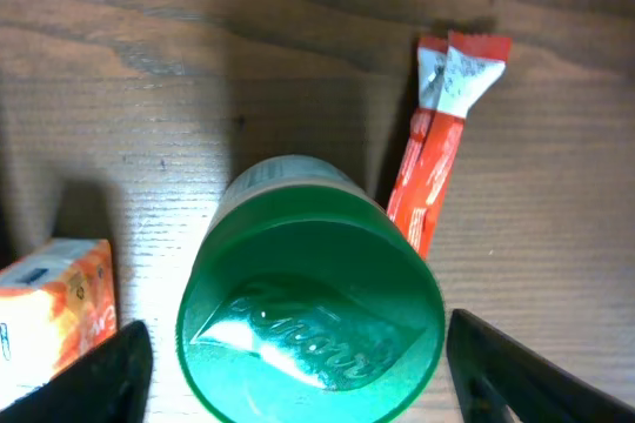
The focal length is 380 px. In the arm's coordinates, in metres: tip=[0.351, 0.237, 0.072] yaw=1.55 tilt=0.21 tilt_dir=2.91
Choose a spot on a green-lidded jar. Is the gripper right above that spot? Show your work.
Green-lidded jar: at (311, 324)
Going straight down, the gripper lands at: (289, 349)
Gap right in the picture ≈ 0.005 m
Gap up in the picture ≈ 0.009 m
Picture right, in the arm's axes = (cos(yaw), sin(yaw)) = (cos(1.55), sin(1.55)) = (0.021, 1.000)
Picture up, in the arm's axes = (-sin(yaw), cos(yaw)) = (-1.000, 0.021)
Move = gap right × picture right + gap up × picture up = 0.005 × (0.021, 1.000) + 0.009 × (-1.000, 0.021) = (-0.009, 0.005) m
Goal = tip + move = (0.351, 0.237) + (-0.009, 0.005) = (0.342, 0.242) m
Distance to move = √((-0.009)² + 0.005²) = 0.010 m
Lined up (within 0.02 m)? 0.010 < 0.02, so yes
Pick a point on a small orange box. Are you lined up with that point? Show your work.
Small orange box: at (41, 304)
Going straight down, the gripper lands at: (289, 349)
Gap right in the picture ≈ -0.080 m
Gap up in the picture ≈ -0.004 m
Picture right, in the arm's axes = (cos(yaw), sin(yaw)) = (cos(1.55), sin(1.55)) = (0.021, 1.000)
Picture up, in the arm's axes = (-sin(yaw), cos(yaw)) = (-1.000, 0.021)
Move = gap right × picture right + gap up × picture up = -0.080 × (0.021, 1.000) + (-0.004) × (-1.000, 0.021) = (0.002, -0.080) m
Goal = tip + move = (0.351, 0.237) + (0.002, -0.080) = (0.353, 0.157) m
Distance to move = √(0.002² + (-0.080)²) = 0.080 m
Lined up (within 0.02 m)? 0.080 ≥ 0.02, so no
